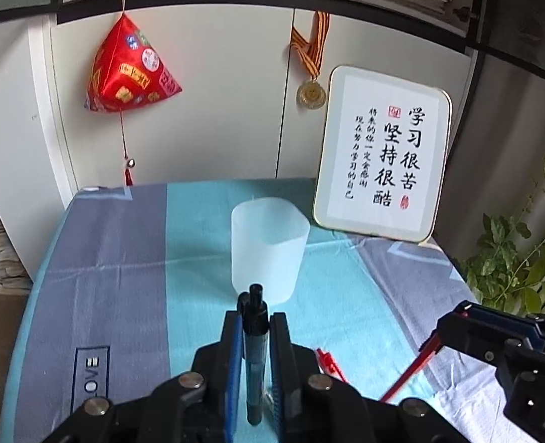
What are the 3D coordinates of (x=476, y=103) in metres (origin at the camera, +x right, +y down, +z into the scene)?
(0.627, -0.373, 0.744)

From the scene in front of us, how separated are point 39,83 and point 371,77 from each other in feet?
2.104

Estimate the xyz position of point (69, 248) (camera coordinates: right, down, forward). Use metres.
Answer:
(-0.279, 0.032, 0.356)

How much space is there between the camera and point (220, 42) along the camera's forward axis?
554mm

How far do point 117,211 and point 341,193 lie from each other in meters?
0.339

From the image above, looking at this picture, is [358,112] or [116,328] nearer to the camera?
[116,328]

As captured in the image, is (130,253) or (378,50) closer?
(130,253)

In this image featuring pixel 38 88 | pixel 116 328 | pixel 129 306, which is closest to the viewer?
pixel 116 328

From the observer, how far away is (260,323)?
0.118 metres

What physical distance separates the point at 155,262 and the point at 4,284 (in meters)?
0.984

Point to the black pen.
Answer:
[255,358]

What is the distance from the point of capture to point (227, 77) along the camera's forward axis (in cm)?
60.6

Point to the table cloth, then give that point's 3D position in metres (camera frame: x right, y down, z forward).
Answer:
(138,278), at (-0.159, 0.065, 0.335)

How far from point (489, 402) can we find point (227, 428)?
340 millimetres

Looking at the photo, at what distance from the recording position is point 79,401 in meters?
0.205

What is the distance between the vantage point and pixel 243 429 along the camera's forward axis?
8.50 inches

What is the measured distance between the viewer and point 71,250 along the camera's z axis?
35.3 cm

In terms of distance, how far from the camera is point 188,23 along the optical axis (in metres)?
0.512

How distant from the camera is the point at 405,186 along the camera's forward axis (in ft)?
1.393
